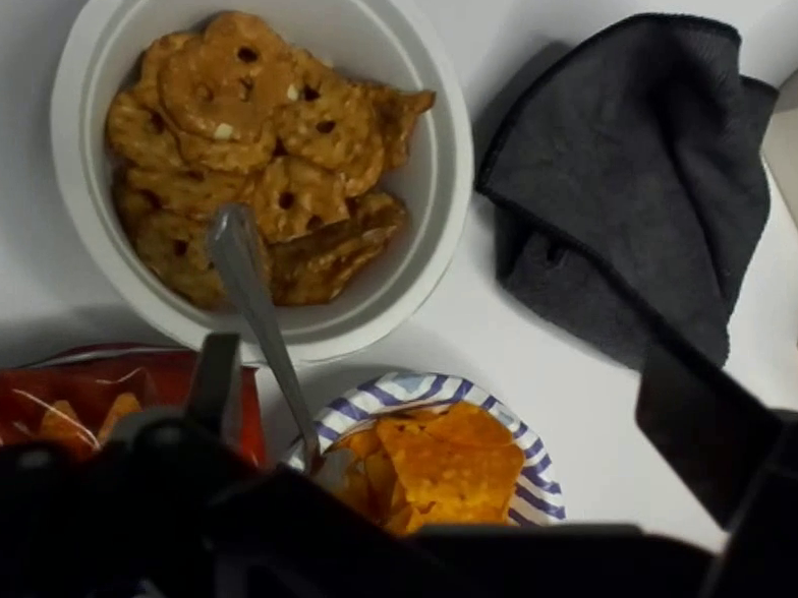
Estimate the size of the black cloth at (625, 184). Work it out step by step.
Actual span ≈ 15.0 cm
Edges: (581, 338), (674, 15)
Span in the image = √((674 − 581)² + (338 − 15)²) = 336 px
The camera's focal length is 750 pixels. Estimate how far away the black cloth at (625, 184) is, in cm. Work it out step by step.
Distance = focal length × actual span / span in the image = 750 × 15.0 / 336 = 33.5 cm
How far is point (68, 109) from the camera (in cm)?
22.9
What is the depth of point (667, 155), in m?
0.372
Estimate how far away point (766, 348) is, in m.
0.443
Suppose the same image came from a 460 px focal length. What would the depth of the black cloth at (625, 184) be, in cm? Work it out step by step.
Distance = focal length × actual span / span in the image = 460 × 15.0 / 336 = 20.5 cm
